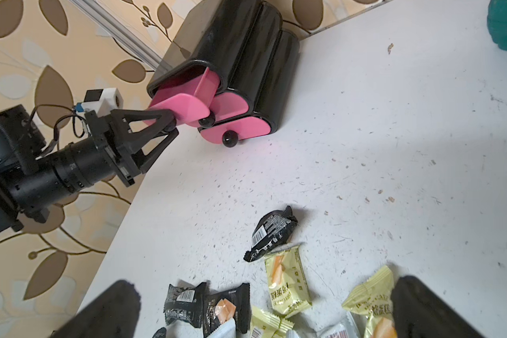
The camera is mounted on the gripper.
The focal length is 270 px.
i wonder if the yellow packet located at (289, 289) is wider than 10 centimetres
Options: No | Yes
No
